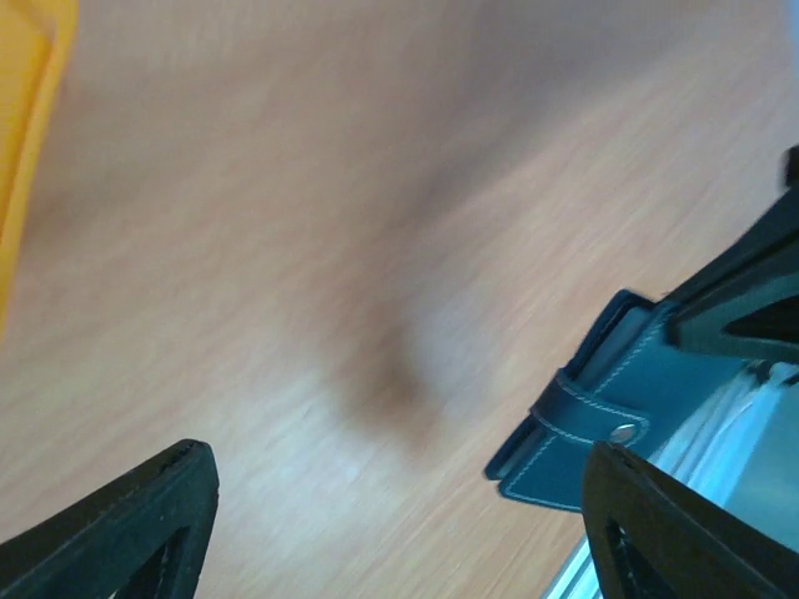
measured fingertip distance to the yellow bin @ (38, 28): 8 inches
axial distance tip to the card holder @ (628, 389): 3 inches
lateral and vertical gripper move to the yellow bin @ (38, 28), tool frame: 5 inches to the left, then 3 inches up
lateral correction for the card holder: right
